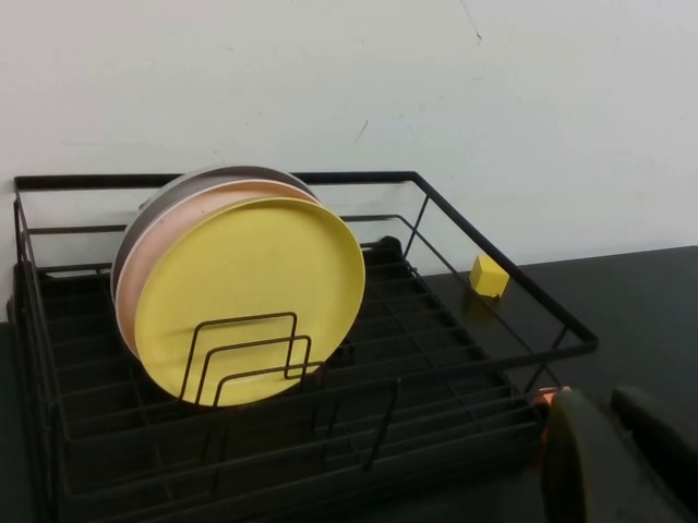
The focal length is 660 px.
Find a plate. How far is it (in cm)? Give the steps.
Pixel: (273, 255)
Opposite edges: (153, 380), (344, 224)
Size in pixels = sqrt((344 - 153)**2 + (380 - 224)**2) = 247 px
Actual size ~ 20.4 cm
Distance from the camera = focal length * actual size / size in pixels = 660 * 20.4 / 247 = 54.5 cm
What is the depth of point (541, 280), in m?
0.91
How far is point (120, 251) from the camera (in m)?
0.52
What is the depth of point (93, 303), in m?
0.66
